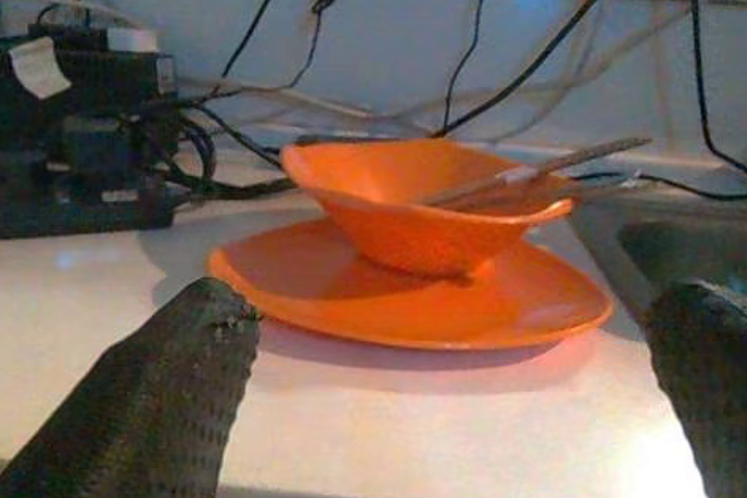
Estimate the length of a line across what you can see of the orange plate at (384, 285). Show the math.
Physical span ≈ 23.1 cm
Endpoints: (208, 264), (610, 312)
Apparent span = √((610 − 208)² + (312 − 264)²) = 405 px
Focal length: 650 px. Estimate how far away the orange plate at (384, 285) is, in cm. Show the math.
Distance = focal length × physical span ÷ apparent span = 650 × 23.1 ÷ 405 = 37.1 cm
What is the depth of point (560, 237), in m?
0.550
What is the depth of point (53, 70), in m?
0.585
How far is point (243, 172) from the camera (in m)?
0.662
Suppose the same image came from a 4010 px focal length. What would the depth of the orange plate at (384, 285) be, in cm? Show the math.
Distance = focal length × physical span ÷ apparent span = 4010 × 23.1 ÷ 405 = 228.7 cm
